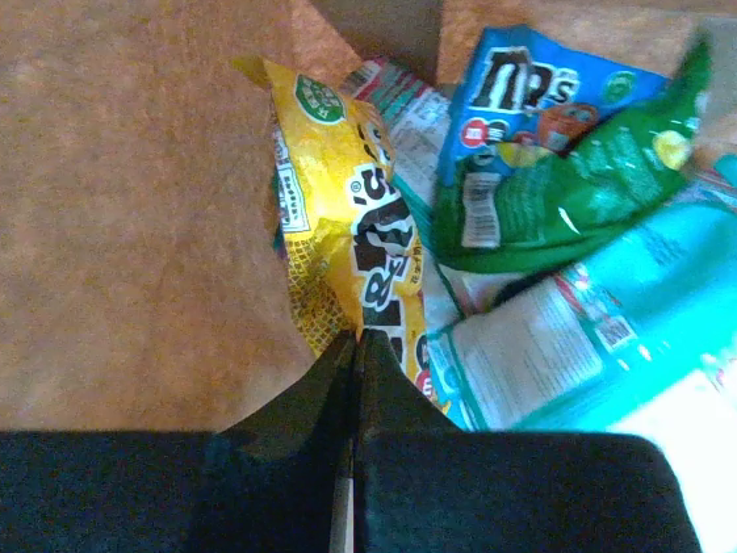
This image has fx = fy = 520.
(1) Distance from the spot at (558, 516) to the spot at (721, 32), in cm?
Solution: Around 26.2 centimeters
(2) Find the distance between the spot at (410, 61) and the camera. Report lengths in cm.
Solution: Around 26.0 centimeters
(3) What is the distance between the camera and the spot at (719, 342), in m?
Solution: Around 0.180 meters
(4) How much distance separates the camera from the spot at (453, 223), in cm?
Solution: Around 23.7 centimeters
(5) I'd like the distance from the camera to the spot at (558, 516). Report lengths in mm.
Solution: Around 30 millimeters
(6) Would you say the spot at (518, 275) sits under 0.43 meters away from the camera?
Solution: Yep
